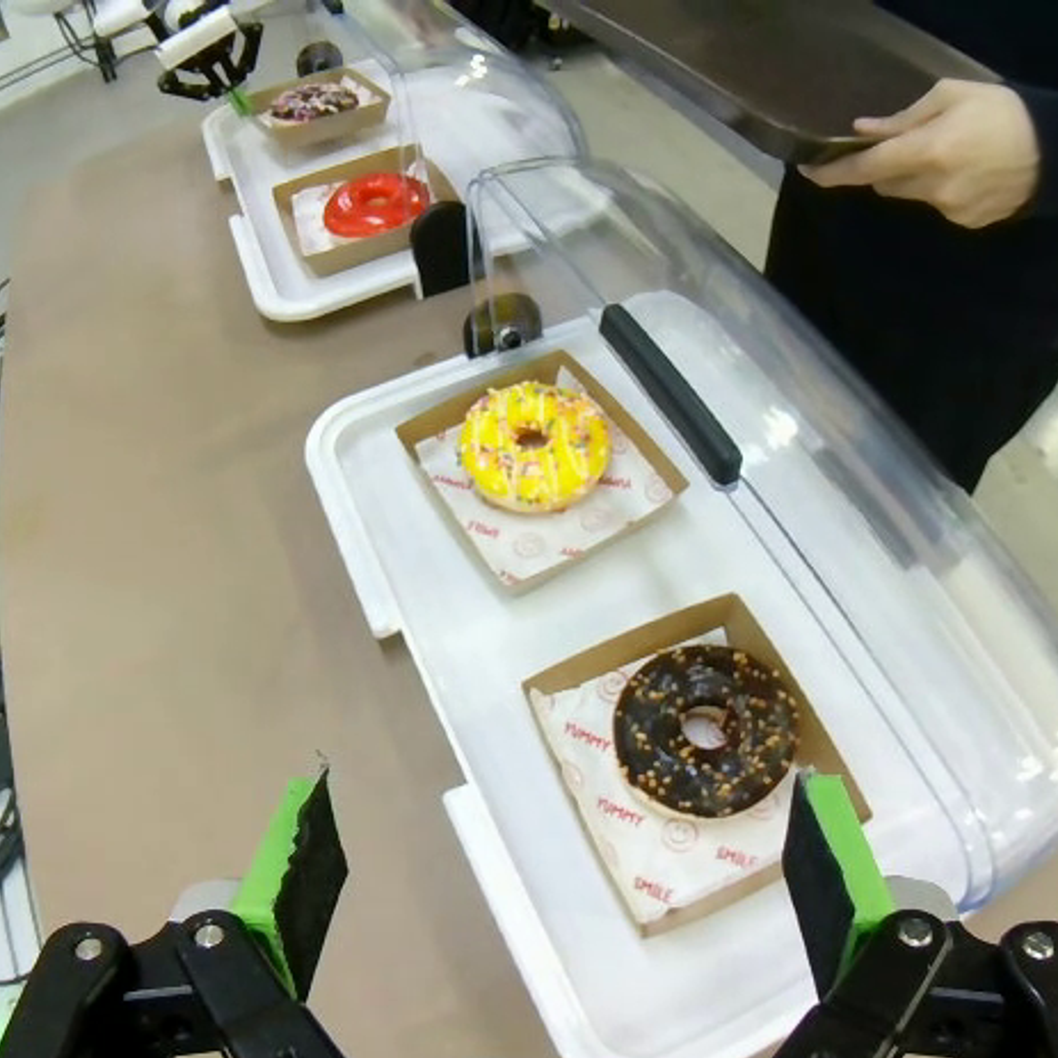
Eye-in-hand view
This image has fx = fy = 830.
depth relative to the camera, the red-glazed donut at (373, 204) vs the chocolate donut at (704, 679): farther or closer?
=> Farther
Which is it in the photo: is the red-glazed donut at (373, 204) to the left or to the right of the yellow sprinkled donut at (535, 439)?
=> Left
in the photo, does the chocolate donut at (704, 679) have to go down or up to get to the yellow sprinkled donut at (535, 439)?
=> Up
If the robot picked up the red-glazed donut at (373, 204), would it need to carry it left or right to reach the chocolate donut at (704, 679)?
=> Right
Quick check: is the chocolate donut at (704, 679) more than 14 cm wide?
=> No
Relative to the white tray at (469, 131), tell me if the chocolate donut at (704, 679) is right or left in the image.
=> Right
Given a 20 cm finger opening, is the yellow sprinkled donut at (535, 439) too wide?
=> No
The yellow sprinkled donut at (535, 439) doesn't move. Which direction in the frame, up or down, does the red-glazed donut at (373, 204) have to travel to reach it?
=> Down
